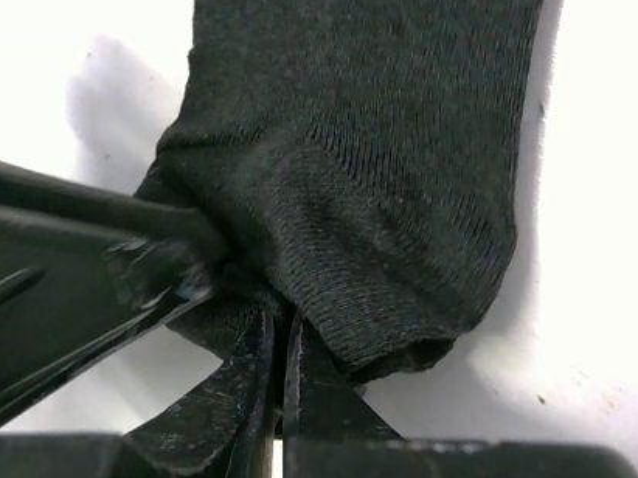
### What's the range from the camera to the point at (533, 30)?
0.112 m

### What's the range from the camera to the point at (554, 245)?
0.114 m

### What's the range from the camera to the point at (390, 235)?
0.128 m

